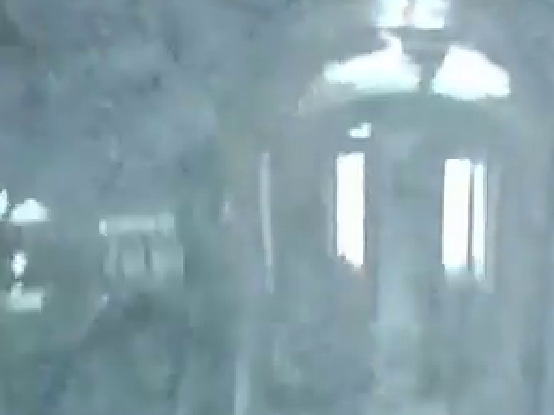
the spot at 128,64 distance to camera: 9 in
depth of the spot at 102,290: 8 in
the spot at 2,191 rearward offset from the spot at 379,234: 3 in
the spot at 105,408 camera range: 8 in
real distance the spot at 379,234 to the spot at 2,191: 4 in
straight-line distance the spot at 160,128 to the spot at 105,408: 3 in
